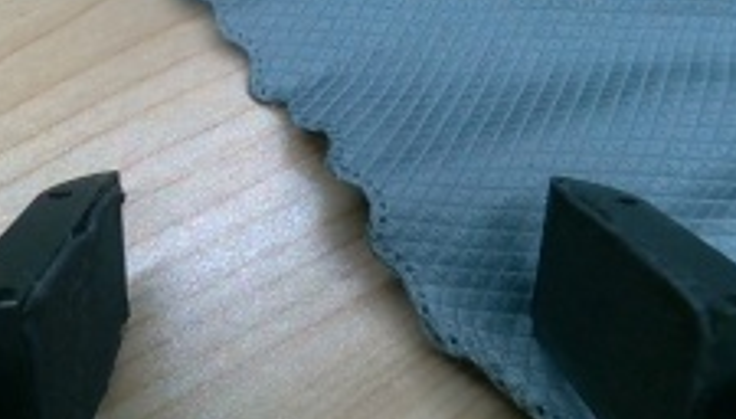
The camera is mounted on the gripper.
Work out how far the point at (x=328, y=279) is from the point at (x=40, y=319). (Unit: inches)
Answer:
2.1 inches
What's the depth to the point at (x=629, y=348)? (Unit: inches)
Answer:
3.1 inches
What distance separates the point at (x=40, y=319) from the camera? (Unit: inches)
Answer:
2.5 inches
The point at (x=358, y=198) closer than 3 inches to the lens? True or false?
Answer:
false
